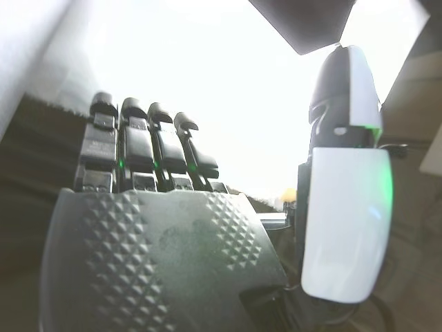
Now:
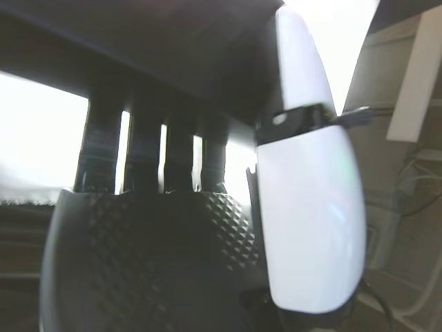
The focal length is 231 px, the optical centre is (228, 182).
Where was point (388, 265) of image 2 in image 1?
[401, 302]
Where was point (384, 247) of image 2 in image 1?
[400, 283]
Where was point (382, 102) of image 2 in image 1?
[419, 136]
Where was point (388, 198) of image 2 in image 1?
[412, 232]
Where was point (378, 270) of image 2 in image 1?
[390, 306]
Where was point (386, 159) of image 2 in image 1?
[416, 191]
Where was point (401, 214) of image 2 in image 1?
[424, 251]
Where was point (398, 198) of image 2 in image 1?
[423, 234]
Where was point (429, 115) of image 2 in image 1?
out of view
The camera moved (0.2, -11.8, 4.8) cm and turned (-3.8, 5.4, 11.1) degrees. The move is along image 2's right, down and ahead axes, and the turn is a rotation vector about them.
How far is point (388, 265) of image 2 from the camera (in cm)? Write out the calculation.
Match in image 1: (401, 302)
Lens distortion: too large to triangulate
Depth ≈ 171.0 cm
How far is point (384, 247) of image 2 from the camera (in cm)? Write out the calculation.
Match in image 1: (400, 283)
Lens distortion: too large to triangulate
Depth ≈ 172.0 cm
